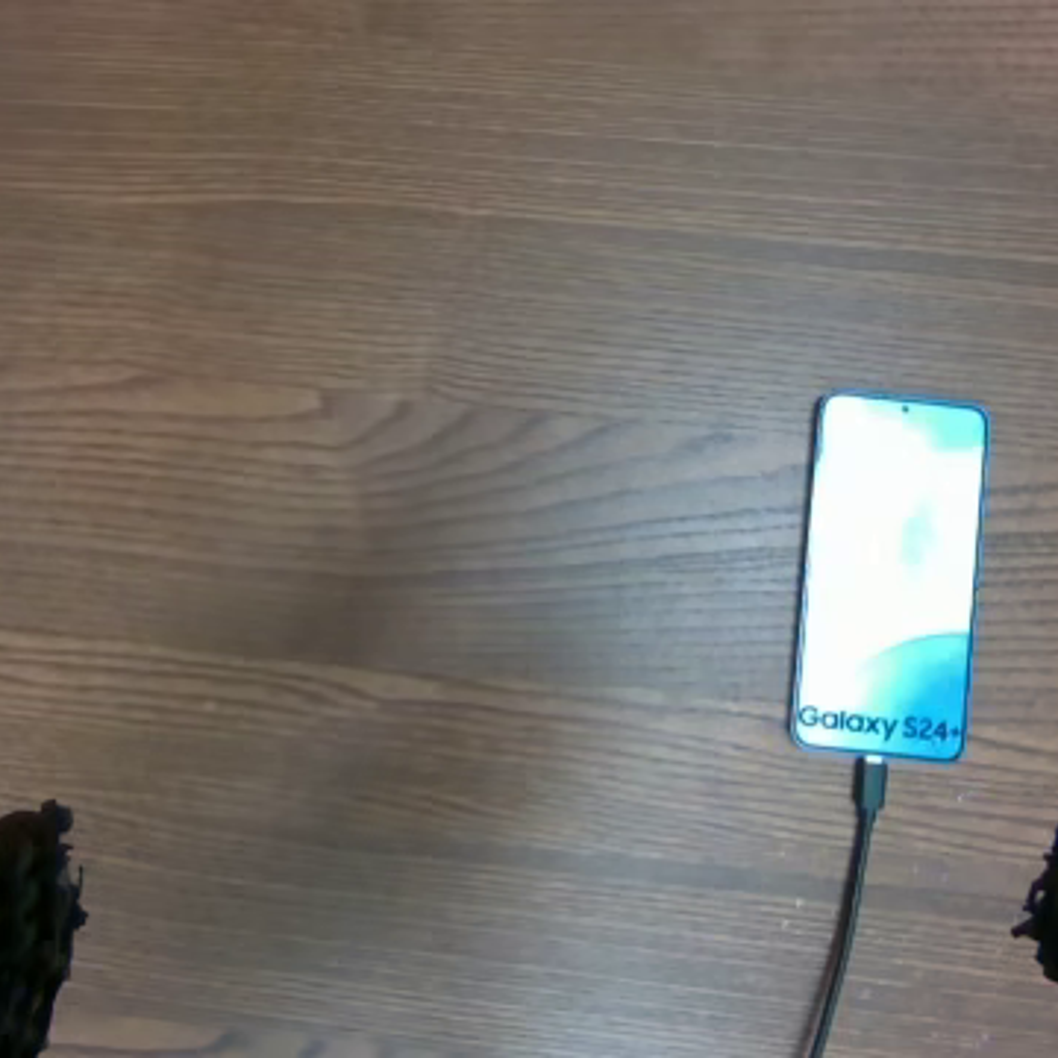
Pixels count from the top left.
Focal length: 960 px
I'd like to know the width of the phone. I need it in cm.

~7.4 cm

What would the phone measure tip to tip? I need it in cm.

~15.6 cm

